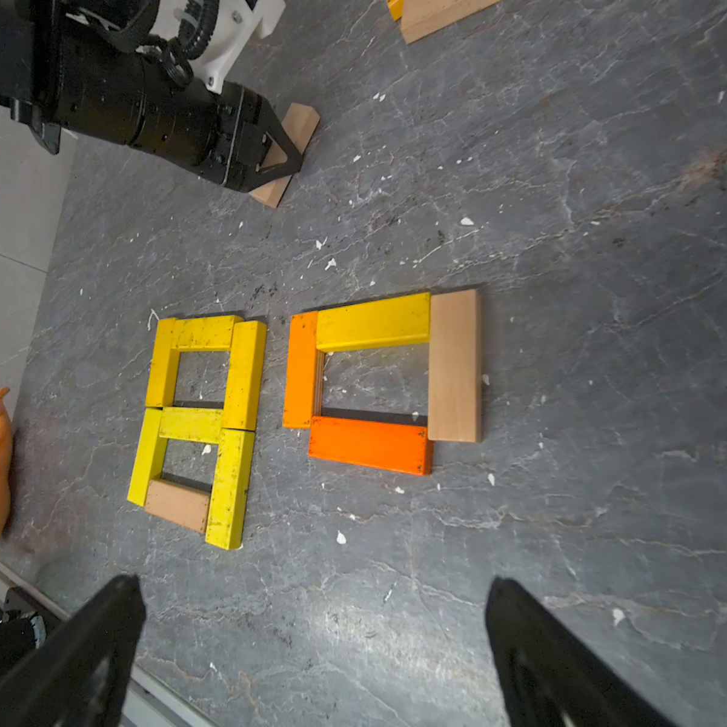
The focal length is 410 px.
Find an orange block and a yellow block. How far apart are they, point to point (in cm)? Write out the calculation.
Orange block: pixel (378, 445), depth ≈ 27.5 cm
Yellow block: pixel (378, 324), depth ≈ 29.3 cm
Offset in the image plane ≈ 7.8 cm
Depth offset = 29.3 - 27.5 = 1.8 cm
Distance = sqrt(offset in the image plane^2 + depth offset^2) = sqrt(7.8^2 + 1.8^2) = 8.0 cm
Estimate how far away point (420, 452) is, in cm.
25.7
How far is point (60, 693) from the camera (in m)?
0.06
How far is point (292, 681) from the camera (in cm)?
28.8
